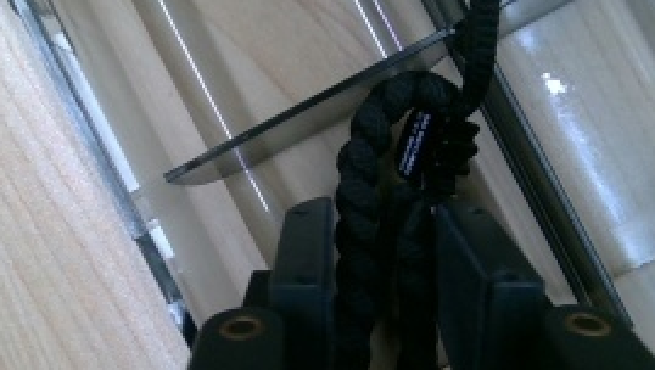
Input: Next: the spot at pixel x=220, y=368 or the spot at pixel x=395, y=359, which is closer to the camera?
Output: the spot at pixel x=220, y=368
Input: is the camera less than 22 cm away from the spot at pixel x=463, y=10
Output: yes
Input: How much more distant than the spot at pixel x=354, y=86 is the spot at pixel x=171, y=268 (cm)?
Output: 2.3 cm
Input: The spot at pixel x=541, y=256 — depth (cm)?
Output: 11.6 cm
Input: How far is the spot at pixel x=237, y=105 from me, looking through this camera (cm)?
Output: 12.0 cm
